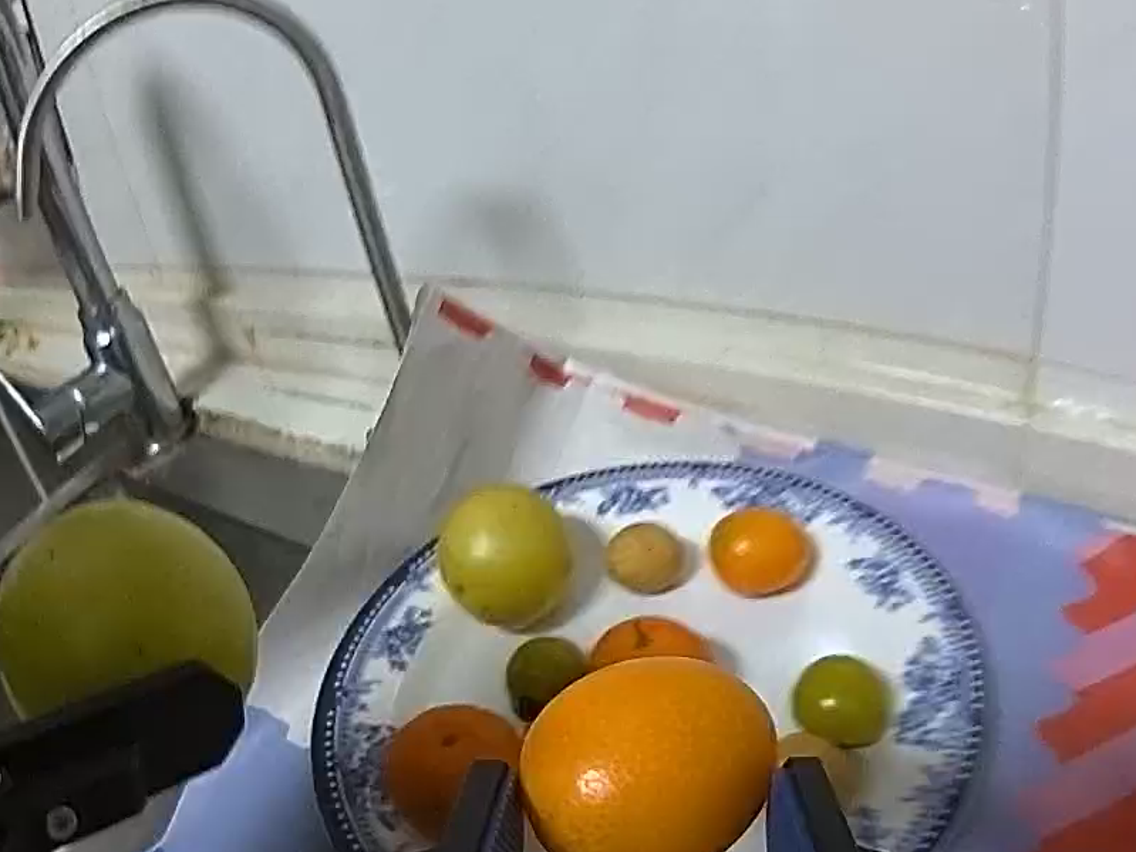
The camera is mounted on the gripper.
<question>I want a half-size crop that excludes the tap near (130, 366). Which half do I discard, right or left?
[1] left
[2] right</question>
<answer>[1] left</answer>
<question>Suppose a depth sensor's output is colored so far things are bright and near things are dark. Which of the tap or the small orange fruit near (761, 552) shows up brighter?
[1] the small orange fruit
[2] the tap</question>
<answer>[2] the tap</answer>
<question>For a narrow frame that holds only half the photo, right or left, which half should go in so the small orange fruit near (761, 552) is included?
[1] right
[2] left</question>
<answer>[1] right</answer>
<question>For a narrow frame that holds only half the photo, right or left, which half should go in so the tap is excluded?
[1] right
[2] left</question>
<answer>[1] right</answer>
<question>Moving straight at a fixed speed, which of the tap or the small orange fruit near (761, 552) would take the camera more seconds to touch?
[1] the tap
[2] the small orange fruit</question>
<answer>[1] the tap</answer>
<question>Would the part of the plate near (872, 598) be in the half of this photo touching the neighbouring image if the neighbour went on the left?
[1] no
[2] yes</question>
<answer>[1] no</answer>
